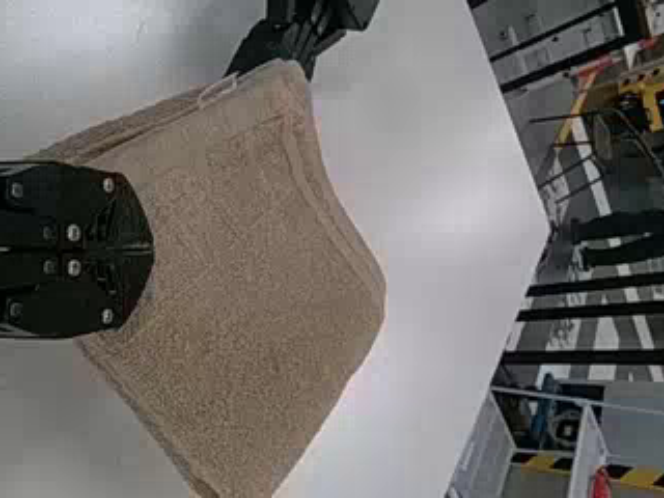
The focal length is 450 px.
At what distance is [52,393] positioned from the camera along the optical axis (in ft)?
0.64

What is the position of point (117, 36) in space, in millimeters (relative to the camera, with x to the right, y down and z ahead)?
(-127, -126, 256)

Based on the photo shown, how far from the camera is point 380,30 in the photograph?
0.47m

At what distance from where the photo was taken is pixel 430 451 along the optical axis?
407mm

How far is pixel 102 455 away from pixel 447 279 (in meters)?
0.37

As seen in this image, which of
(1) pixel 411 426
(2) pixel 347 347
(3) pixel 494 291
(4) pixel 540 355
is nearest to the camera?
(2) pixel 347 347

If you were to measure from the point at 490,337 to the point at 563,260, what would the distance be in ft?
11.76

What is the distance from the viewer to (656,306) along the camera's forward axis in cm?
201.2

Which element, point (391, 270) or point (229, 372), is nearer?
point (229, 372)

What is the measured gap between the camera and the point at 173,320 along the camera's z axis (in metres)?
0.21

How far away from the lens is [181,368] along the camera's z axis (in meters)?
0.21

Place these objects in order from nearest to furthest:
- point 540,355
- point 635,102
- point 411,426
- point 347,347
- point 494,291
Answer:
1. point 347,347
2. point 411,426
3. point 494,291
4. point 540,355
5. point 635,102

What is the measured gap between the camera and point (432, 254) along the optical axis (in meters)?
0.47

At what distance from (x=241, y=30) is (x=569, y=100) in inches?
202.71

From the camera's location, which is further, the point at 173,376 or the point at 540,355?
the point at 540,355

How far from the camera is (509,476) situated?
216.9cm

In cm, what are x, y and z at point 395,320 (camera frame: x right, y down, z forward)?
(5.5, 6.3, 40.4)

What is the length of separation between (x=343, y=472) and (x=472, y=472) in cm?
187.1

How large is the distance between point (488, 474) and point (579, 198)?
3.23m

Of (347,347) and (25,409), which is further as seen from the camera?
(347,347)

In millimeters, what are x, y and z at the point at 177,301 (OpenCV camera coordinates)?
(-73, 25, 209)

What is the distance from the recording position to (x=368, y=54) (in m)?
0.45

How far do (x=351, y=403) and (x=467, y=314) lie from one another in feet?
0.70
